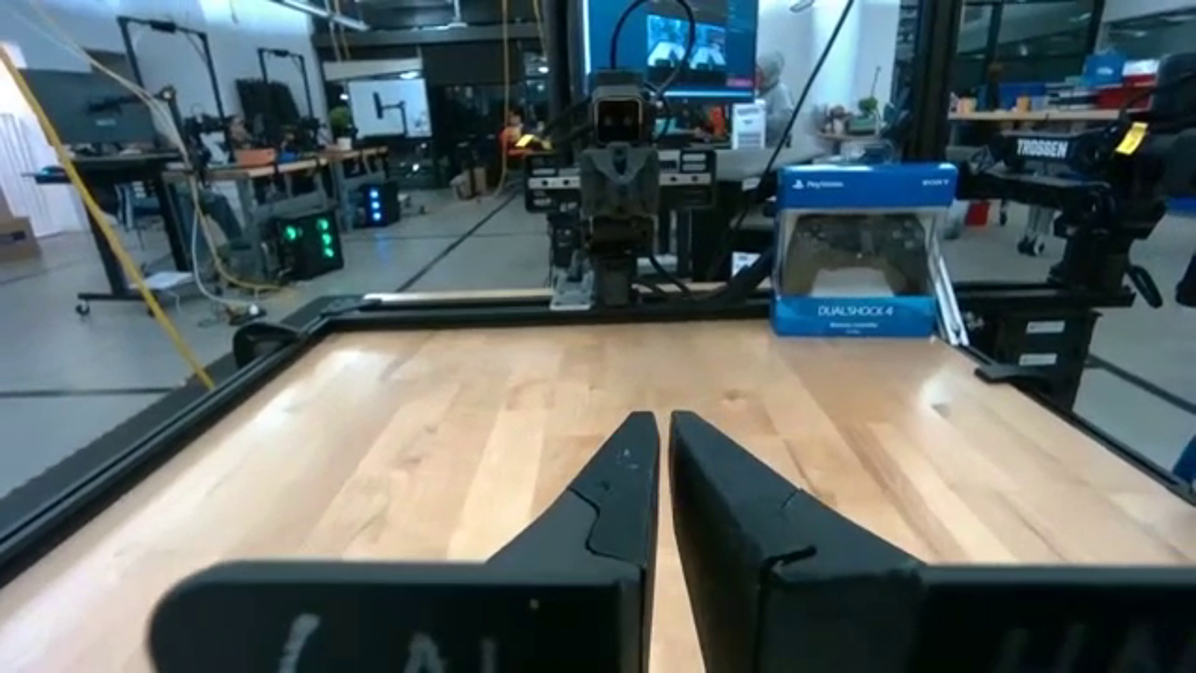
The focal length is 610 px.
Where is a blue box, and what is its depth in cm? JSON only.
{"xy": [862, 214], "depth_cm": 64.3}
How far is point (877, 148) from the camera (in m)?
0.694
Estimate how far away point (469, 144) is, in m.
5.963
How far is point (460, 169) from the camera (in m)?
6.018
